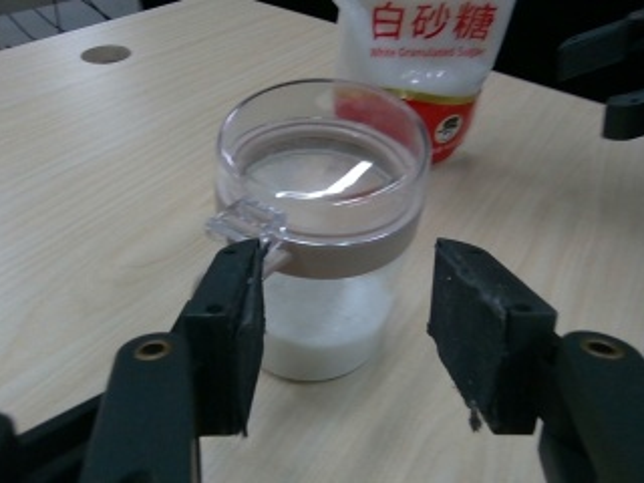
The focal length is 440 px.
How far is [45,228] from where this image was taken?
0.267 meters

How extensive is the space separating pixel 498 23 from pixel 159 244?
24.5 cm

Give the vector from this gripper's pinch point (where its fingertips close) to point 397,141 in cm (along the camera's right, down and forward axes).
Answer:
(2.2, -4.7, 6.1)

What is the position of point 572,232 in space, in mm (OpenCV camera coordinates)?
(169, -6, 296)

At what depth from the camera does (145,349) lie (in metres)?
0.070

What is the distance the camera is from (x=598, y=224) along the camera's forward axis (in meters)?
0.304

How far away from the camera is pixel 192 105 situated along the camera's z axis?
38.6 cm

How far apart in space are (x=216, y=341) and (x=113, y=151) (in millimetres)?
305

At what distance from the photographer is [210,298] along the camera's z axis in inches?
3.05

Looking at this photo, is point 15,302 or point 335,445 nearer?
point 335,445

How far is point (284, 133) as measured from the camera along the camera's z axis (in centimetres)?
18.2

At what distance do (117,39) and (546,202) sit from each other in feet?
1.538

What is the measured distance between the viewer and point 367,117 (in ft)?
0.597

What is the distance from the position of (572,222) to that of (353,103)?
20.5 cm

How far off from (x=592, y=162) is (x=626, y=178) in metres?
0.027

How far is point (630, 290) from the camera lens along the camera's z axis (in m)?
0.261

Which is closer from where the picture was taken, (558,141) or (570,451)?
(570,451)

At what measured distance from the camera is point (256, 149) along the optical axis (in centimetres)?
17.5

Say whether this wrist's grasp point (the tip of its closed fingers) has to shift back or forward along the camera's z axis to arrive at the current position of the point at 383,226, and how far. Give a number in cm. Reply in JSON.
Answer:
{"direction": "forward", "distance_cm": 3.5}

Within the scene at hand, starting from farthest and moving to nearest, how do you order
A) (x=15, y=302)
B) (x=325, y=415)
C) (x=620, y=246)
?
1. (x=620, y=246)
2. (x=15, y=302)
3. (x=325, y=415)

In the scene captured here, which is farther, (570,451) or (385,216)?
(385,216)

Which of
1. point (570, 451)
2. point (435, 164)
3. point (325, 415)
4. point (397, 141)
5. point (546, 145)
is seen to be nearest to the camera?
point (570, 451)

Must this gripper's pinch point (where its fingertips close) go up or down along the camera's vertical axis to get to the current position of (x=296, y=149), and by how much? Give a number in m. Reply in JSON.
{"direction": "up", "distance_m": 0.045}

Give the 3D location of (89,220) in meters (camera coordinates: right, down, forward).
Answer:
(-0.148, -0.014, 0.275)

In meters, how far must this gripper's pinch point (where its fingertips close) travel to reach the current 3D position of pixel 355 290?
0.050

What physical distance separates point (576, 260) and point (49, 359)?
0.303m

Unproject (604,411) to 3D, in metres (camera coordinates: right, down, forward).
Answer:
(0.036, 0.022, 0.056)
